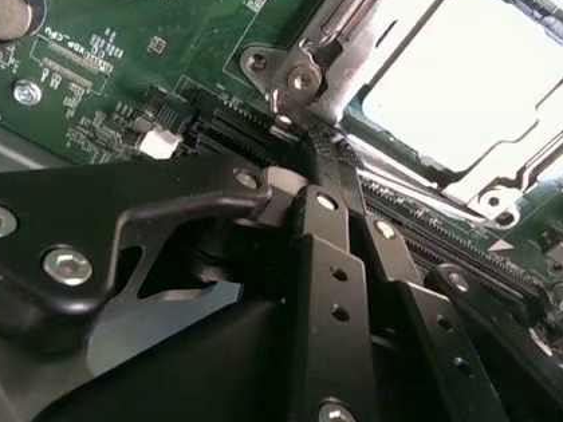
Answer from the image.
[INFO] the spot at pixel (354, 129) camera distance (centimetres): 15.4
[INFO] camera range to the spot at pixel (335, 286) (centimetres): 8.9
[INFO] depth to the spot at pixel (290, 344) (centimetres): 7.5
